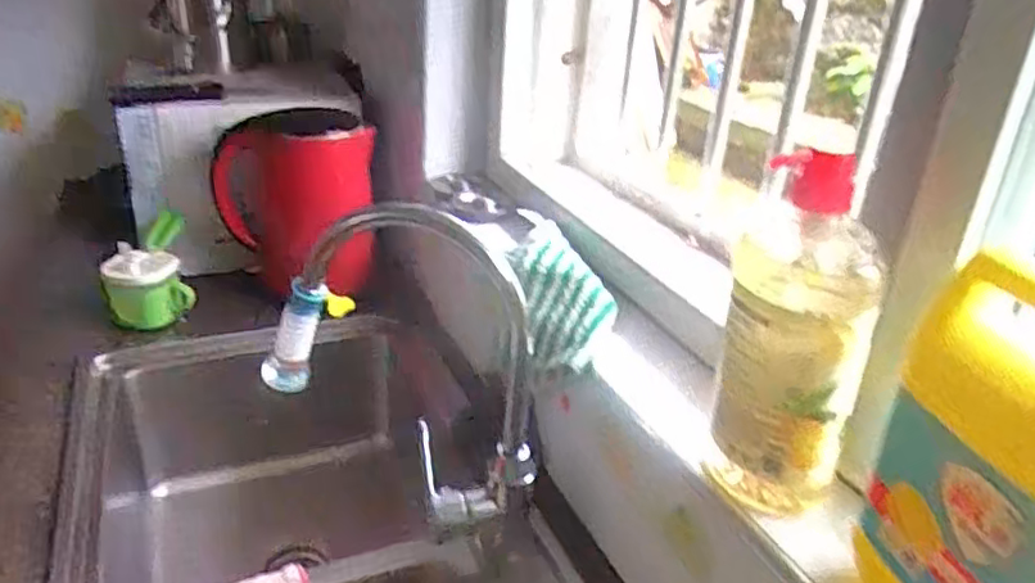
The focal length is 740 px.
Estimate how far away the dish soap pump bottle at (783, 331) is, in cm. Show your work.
Opposite edges: (825, 151), (776, 517)
Physical size ≈ 24.8 cm
Size in pixels = √((825 − 776)² + (517 − 151)²) = 369 px
Depth = focal length × physical size ÷ size in pixels = 740 × 24.8 ÷ 369 = 49.7 cm
